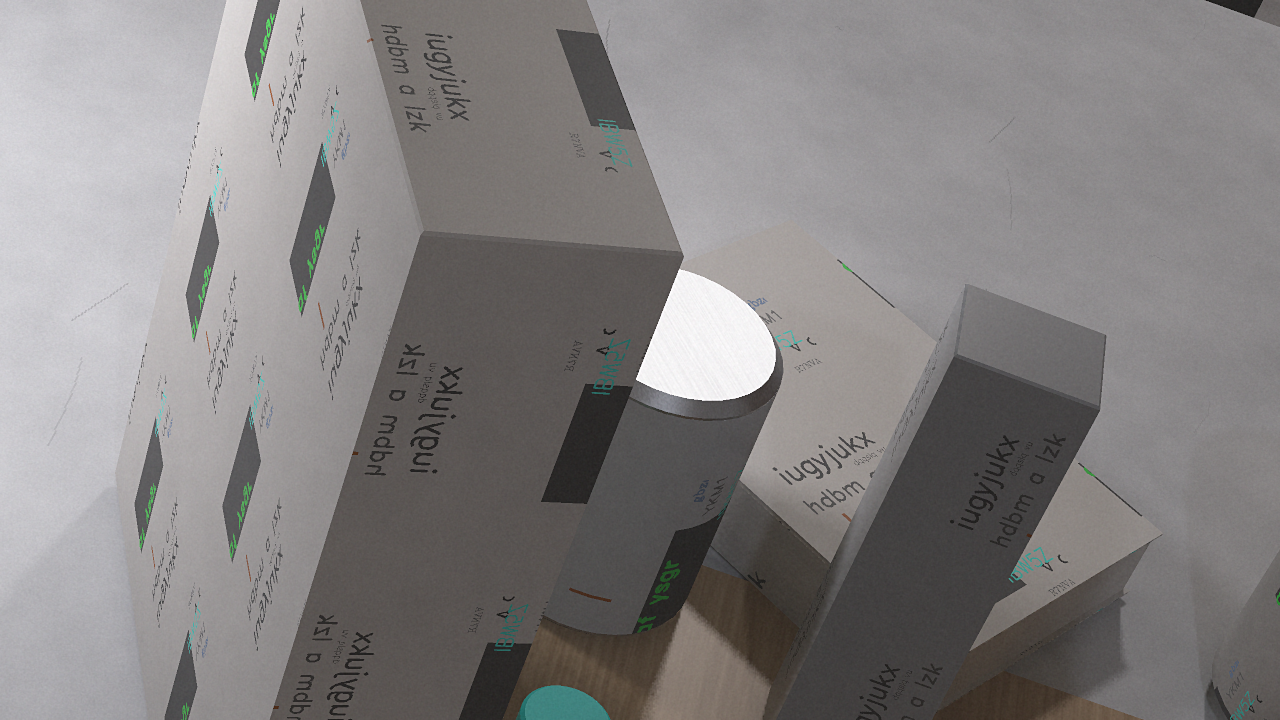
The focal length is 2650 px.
In this image, the depth of the spot at pixel [133, 378] is roughly 93.4 centimetres.
The spot at pixel [624, 207] sits 60.5 centimetres from the camera.
The 3D distance between the spot at pixel [133, 378] and the spot at pixel [624, 207] comes to 37.5 centimetres.
The spot at pixel [25, 345] and the spot at pixel [794, 379] are 27.9 centimetres apart.
The spot at pixel [25, 345] has a depth from the camera of 93.0 centimetres.
From where the picture was taken, the spot at pixel [1024, 633] is about 94.5 centimetres away.
